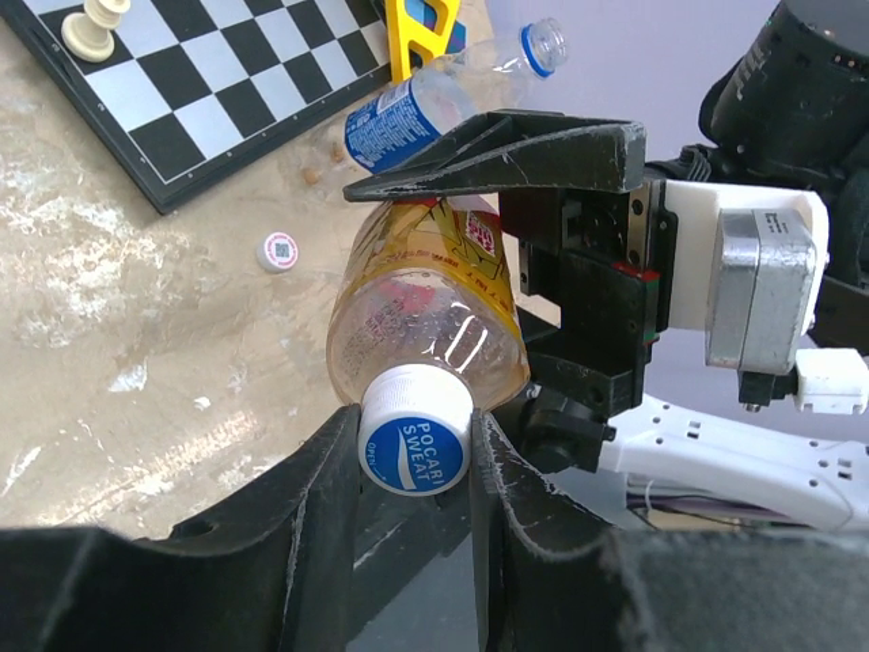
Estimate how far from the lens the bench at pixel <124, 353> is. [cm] 32.5 cm, roughly.
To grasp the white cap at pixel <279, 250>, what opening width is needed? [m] It's about 0.031 m across.
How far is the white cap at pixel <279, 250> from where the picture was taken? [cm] Depth: 40.2 cm.
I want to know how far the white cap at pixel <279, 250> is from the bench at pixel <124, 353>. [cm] Roughly 13.0 cm.
